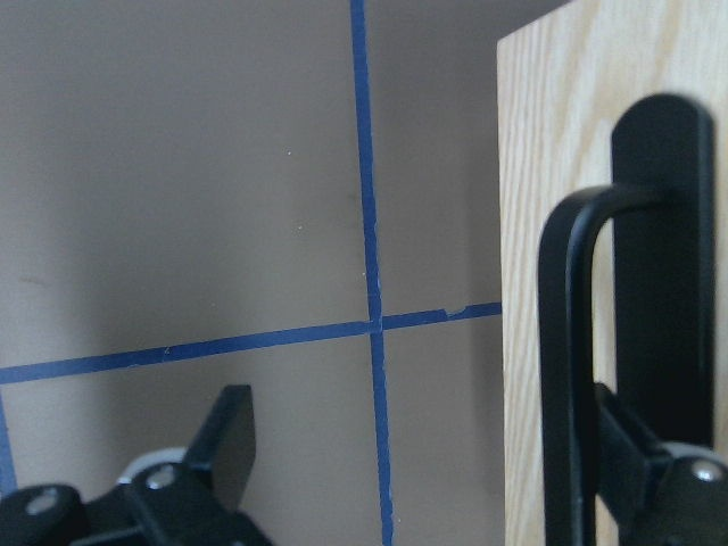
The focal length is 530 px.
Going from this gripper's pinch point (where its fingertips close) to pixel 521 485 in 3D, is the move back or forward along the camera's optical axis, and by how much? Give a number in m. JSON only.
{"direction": "forward", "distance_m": 0.081}

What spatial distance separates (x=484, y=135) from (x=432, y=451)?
24.0 cm

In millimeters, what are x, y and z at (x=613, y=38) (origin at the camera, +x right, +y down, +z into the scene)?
(76, -73, 167)

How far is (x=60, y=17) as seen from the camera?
29.9 cm

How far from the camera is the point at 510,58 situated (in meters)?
0.218

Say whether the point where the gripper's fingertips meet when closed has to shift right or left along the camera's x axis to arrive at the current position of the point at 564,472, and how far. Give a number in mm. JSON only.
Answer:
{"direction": "right", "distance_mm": 36}

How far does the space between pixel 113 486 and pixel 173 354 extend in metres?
0.094

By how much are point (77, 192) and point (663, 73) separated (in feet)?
0.999

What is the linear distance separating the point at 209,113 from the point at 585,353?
278 mm

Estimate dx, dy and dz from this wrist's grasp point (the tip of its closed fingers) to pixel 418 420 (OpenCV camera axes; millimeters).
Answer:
(22, 74, 242)

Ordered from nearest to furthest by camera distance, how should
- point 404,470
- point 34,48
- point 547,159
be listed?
1. point 547,159
2. point 34,48
3. point 404,470

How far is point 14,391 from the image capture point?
318mm

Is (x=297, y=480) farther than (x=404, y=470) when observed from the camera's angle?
No

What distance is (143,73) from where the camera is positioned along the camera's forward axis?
0.315 m

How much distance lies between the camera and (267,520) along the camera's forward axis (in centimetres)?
37.7

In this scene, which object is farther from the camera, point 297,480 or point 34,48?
point 297,480

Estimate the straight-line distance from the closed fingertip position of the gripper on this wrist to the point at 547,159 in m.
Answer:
0.106

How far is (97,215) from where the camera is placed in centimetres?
31.8

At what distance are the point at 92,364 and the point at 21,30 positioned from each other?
196 mm

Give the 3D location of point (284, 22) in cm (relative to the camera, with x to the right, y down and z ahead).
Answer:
(-5.6, -15.7, 33.5)

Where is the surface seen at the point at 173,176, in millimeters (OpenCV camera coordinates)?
(-123, -58, 328)

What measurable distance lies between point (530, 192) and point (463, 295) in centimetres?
19.2

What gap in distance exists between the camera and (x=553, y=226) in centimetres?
13.5

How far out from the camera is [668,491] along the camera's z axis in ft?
0.316

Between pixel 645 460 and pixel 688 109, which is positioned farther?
pixel 688 109

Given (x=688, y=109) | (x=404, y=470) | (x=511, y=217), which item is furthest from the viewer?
(x=404, y=470)

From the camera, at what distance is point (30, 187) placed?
30.6 centimetres
